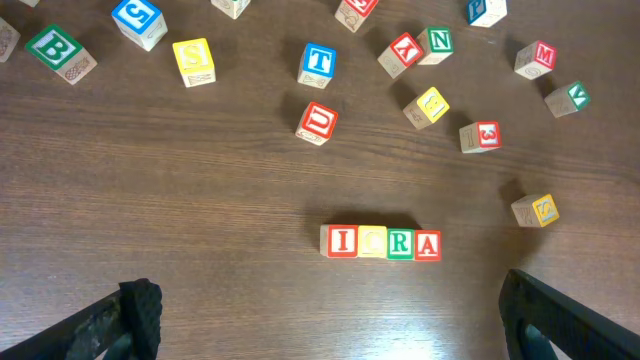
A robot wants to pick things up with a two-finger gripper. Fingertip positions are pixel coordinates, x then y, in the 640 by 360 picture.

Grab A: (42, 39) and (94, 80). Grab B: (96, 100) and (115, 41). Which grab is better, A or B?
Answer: A

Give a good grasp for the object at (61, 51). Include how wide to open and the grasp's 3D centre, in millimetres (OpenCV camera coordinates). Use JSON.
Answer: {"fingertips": [[49, 77], [87, 43]], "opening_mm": 45, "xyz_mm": [-225, -108, 288]}

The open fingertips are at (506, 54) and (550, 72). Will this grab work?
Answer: Yes

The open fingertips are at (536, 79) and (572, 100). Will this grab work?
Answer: No

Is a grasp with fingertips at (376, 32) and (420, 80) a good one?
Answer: Yes

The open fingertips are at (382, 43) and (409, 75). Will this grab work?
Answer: Yes

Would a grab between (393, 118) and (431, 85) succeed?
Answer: Yes

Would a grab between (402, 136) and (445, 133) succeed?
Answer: No

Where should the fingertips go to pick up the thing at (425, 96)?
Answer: [[405, 91], [435, 130]]

